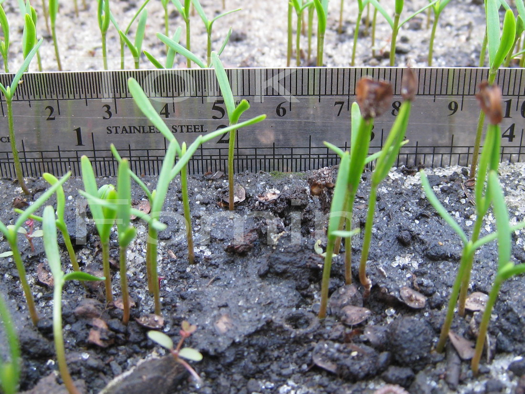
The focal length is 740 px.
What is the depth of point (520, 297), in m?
0.124
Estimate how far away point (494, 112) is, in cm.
9.8
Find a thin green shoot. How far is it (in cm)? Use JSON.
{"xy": [495, 58], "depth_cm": 14.0}
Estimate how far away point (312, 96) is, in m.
0.163
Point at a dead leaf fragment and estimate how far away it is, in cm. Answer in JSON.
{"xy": [354, 314], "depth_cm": 12.3}
